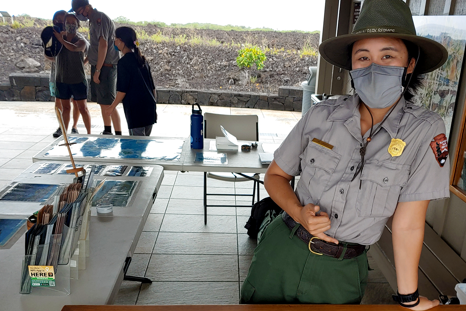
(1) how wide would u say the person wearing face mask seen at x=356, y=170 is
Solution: Approximately 0.52 m.
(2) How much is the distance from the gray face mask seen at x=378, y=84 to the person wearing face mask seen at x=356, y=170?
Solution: Approximately 0.26 m.
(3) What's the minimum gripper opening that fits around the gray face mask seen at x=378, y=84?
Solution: Approximately 0.14 m.
